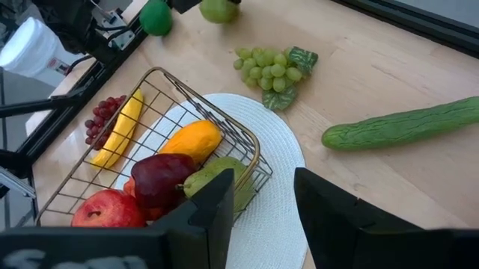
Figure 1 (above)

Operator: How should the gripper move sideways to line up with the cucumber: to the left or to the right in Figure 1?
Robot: right
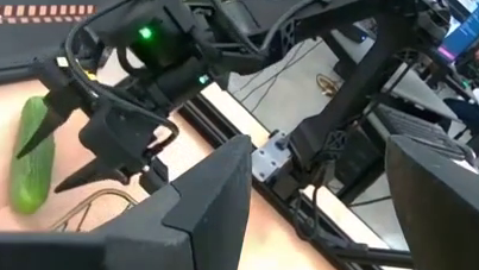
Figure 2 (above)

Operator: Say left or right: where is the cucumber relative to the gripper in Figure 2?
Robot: left
